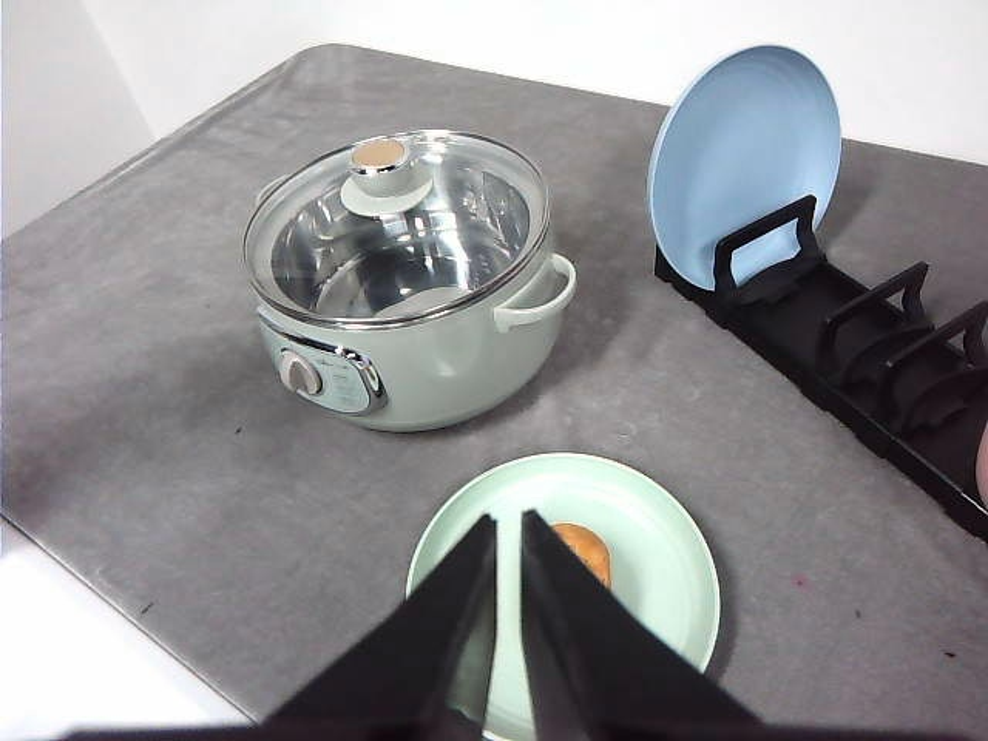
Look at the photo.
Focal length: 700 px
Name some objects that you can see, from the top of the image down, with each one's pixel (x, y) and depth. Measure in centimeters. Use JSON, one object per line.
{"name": "light blue plate", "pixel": [757, 133], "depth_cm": 59.8}
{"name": "electric cooking pot", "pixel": [412, 280], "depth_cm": 63.6}
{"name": "black dish rack", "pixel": [914, 391], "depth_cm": 52.6}
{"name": "light green plate", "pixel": [663, 567], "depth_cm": 46.7}

